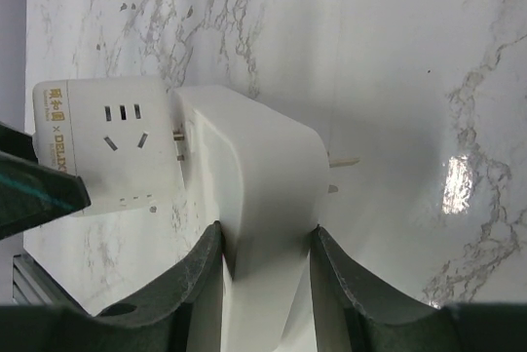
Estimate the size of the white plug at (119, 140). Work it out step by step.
Physical size ≈ 5.7 cm
Opposite edges: (37, 153), (171, 132)
Size in pixels = √((171 − 37)² + (153 − 132)²) = 136 px
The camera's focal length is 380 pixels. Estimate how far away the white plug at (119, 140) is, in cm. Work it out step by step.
Depth = focal length × physical size / size in pixels = 380 × 5.7 / 136 = 15.9 cm
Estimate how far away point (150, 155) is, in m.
0.17
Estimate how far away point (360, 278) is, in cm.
9.2
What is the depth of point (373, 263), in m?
0.17
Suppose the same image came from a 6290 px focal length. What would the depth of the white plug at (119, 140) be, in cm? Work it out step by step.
Depth = focal length × physical size / size in pixels = 6290 × 5.7 / 136 = 263.6 cm
